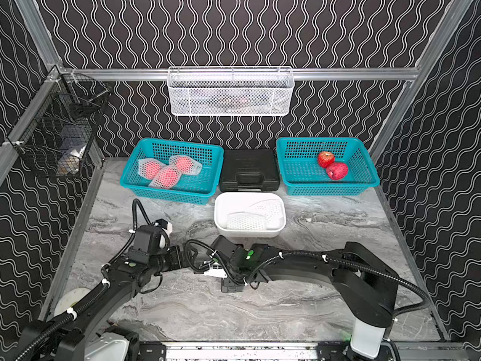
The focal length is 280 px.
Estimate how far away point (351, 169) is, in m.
1.17
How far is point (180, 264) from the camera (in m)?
0.77
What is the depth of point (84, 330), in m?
0.45
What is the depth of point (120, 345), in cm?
62.1
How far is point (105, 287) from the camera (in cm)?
55.3
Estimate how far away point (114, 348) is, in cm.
59.8
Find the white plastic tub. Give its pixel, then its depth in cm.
(239, 214), 98.3 cm
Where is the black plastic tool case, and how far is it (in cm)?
(243, 170), 111.4 cm
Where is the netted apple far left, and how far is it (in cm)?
(148, 167), 109.9 cm
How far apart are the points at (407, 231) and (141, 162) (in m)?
1.02
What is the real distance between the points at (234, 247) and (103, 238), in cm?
53.8
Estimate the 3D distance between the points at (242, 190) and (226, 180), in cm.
8.6
